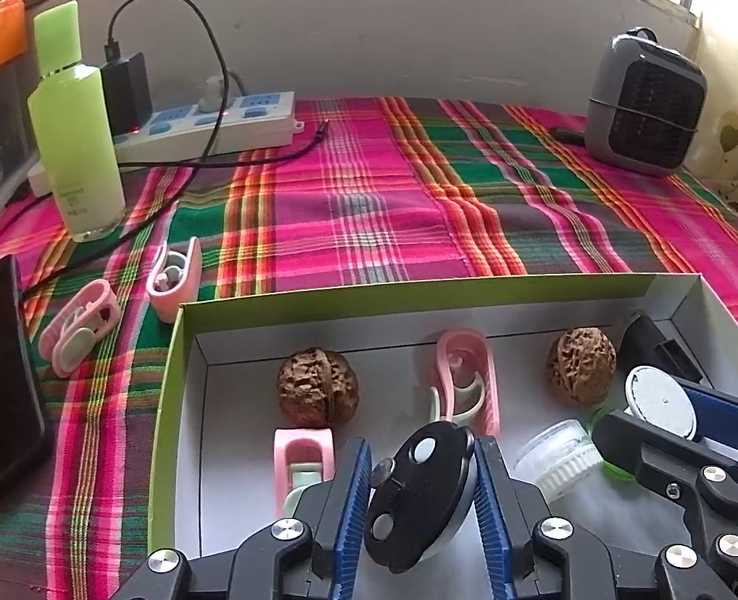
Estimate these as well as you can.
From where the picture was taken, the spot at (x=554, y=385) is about 147 mm away.
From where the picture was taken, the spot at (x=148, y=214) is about 250 mm away.
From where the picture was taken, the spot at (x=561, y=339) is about 149 mm away.
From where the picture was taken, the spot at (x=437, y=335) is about 164 mm away.
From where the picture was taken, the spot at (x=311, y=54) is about 432 mm away.
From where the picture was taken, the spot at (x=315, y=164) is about 291 mm away.
